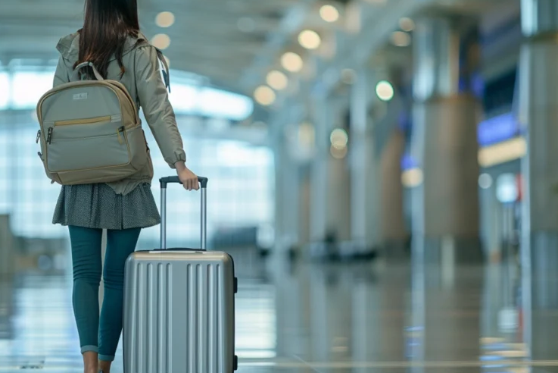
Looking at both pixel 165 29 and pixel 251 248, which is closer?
pixel 165 29

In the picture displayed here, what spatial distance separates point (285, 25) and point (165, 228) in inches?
1491

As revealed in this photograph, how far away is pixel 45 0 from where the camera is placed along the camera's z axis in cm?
3907

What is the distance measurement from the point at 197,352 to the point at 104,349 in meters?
0.55

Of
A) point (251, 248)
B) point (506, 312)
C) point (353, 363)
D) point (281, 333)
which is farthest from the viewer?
point (251, 248)

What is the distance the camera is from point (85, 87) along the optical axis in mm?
3873

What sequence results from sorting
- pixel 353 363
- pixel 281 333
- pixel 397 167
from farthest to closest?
pixel 397 167 > pixel 281 333 > pixel 353 363

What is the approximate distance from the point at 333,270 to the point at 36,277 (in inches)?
301

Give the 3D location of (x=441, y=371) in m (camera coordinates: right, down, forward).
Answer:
(0.80, 0.91, 5.00)

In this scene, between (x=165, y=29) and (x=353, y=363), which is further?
(x=165, y=29)

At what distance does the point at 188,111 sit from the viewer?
59824 millimetres

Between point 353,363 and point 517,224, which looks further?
point 517,224

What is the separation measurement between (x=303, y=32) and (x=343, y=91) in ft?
11.6

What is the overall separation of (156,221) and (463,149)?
2627 cm

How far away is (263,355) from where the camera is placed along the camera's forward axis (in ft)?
19.1

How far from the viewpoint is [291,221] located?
60544 millimetres

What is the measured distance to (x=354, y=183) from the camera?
133 feet

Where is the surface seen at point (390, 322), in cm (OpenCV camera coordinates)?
(90, 110, 822)

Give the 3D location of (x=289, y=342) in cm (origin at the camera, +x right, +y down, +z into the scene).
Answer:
(7, 102, 663)

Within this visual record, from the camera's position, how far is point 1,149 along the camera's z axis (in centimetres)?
5424

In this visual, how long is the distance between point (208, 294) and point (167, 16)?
3966cm

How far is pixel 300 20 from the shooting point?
39529 mm

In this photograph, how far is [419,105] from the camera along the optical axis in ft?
97.5
